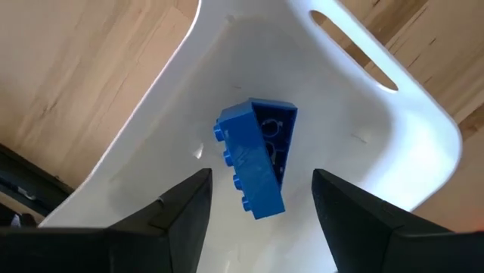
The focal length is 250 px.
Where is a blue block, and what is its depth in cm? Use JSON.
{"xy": [257, 158], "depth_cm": 13.7}
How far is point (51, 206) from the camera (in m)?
0.197
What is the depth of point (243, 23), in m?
0.167
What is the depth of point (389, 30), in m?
0.167
